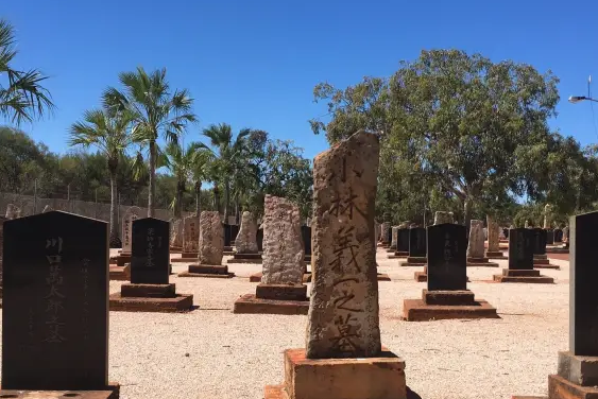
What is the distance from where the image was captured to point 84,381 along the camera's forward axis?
163 inches

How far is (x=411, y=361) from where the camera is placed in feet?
22.5

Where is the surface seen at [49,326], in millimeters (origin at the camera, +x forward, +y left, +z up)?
(4174, 1718, -876)

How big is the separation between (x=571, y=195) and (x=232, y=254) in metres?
17.6

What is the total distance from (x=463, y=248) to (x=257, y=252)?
14009 millimetres

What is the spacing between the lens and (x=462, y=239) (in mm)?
11483

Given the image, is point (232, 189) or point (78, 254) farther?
point (232, 189)

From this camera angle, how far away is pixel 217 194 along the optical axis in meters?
38.3

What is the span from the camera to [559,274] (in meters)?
20.6

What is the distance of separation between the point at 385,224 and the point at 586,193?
1452cm

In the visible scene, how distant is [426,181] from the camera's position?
31352mm

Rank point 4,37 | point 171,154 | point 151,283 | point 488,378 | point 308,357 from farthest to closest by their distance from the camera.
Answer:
point 171,154 > point 4,37 > point 151,283 > point 488,378 > point 308,357

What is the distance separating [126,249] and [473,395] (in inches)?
793

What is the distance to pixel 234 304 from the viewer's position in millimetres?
11444

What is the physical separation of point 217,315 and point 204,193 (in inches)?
1682

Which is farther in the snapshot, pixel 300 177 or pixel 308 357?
pixel 300 177

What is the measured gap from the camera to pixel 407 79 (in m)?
34.1

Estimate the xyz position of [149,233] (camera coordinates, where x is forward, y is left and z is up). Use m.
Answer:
(11.64, 2.86, -0.67)

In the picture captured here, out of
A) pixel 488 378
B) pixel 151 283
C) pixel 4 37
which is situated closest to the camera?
pixel 488 378

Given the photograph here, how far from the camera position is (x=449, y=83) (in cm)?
3232

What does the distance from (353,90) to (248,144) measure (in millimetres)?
7080

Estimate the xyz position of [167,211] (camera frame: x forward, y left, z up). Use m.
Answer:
(46.83, 10.10, -0.96)
